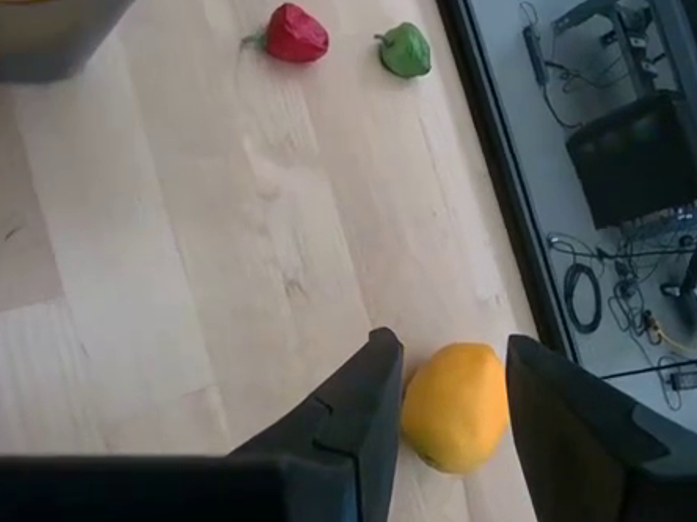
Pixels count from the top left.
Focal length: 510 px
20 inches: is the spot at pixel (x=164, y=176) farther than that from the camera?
no

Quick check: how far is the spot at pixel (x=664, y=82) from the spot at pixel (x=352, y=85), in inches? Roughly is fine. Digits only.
109

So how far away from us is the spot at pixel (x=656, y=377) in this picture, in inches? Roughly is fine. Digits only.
90

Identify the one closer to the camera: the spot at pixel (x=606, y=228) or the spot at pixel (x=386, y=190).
spot at pixel (x=386, y=190)

